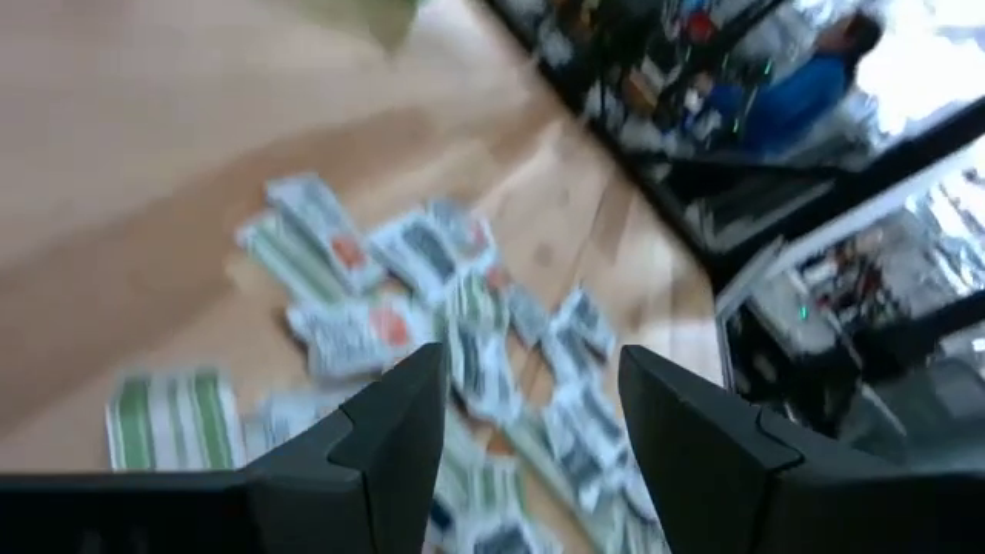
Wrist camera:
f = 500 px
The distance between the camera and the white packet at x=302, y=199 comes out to 22.9 centimetres.
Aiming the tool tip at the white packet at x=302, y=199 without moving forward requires 9.9 centimetres to the left and 1.3 centimetres up.
